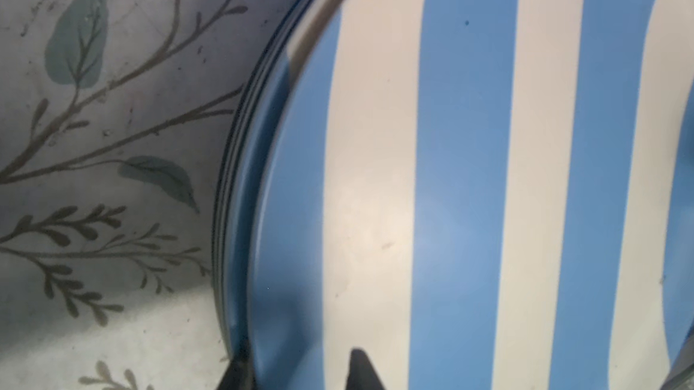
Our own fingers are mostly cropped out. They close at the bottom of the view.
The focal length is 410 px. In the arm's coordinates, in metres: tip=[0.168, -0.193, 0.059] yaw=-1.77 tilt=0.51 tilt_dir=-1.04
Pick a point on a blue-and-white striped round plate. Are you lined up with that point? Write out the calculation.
Blue-and-white striped round plate: at (490, 209)
Where the gripper would land: (285, 363)
Offset right in the picture ≈ 0.068 m
Offset up in the picture ≈ 0.027 m
Picture right, in the arm's axes = (cos(yaw), sin(yaw)) = (cos(-1.77), sin(-1.77)) = (-0.198, -0.980)
Picture up, in the arm's axes = (-sin(yaw), cos(yaw)) = (0.980, -0.198)
Move = offset right × picture right + offset up × picture up = 0.068 × (-0.198, -0.980) + 0.027 × (0.980, -0.198) = (0.013, -0.072) m
Goal = tip + move = (0.168, -0.193) + (0.013, -0.072) = (0.181, -0.265) m
Length of the move = √(0.013² + (-0.072)²) = 0.073 m
Lined up (within 0.02 m)? 0.073 ≥ 0.02, so no
